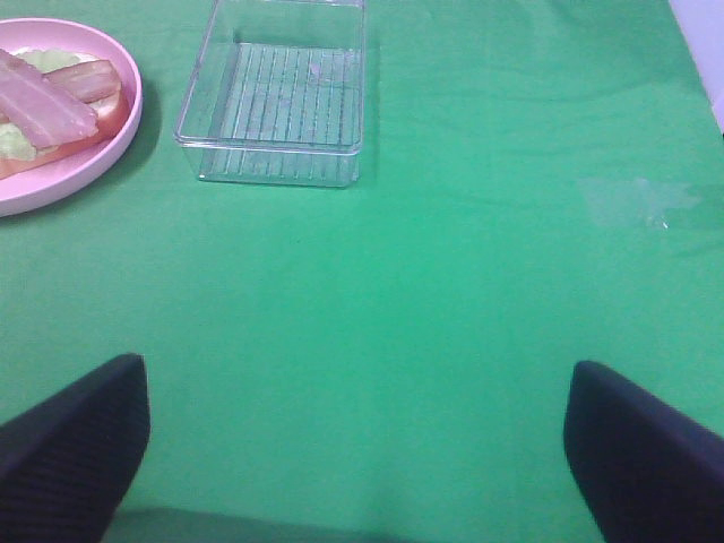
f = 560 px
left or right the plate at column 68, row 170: left
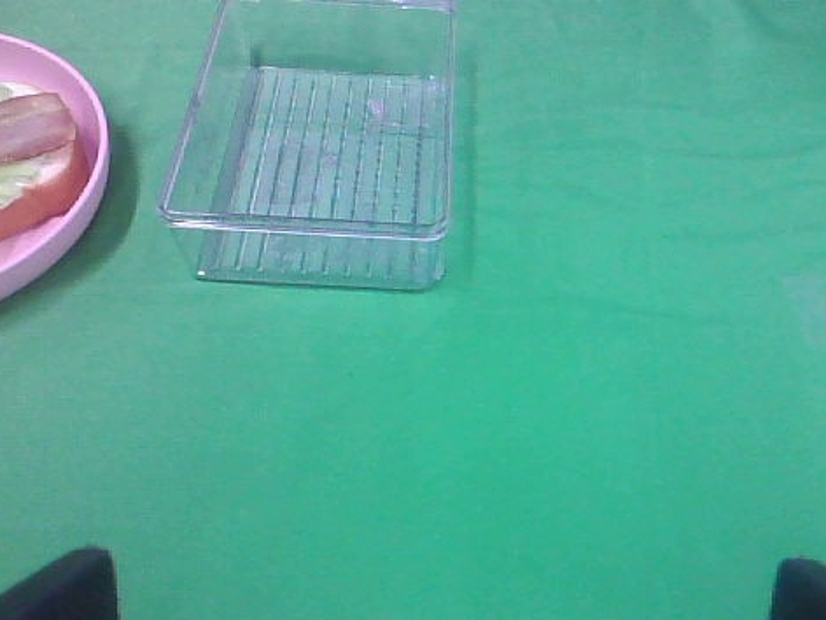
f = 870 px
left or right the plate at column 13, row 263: left
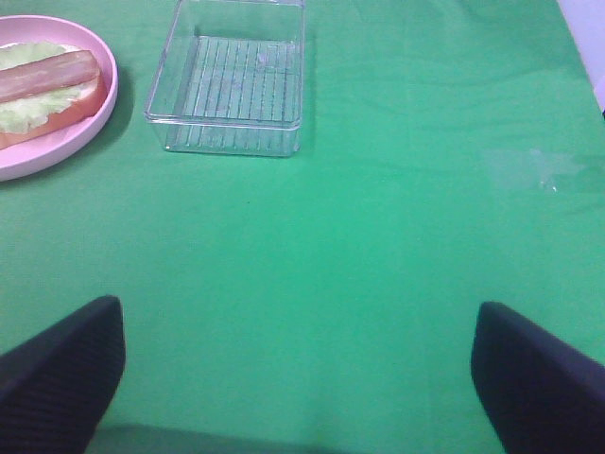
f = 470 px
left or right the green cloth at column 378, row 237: right
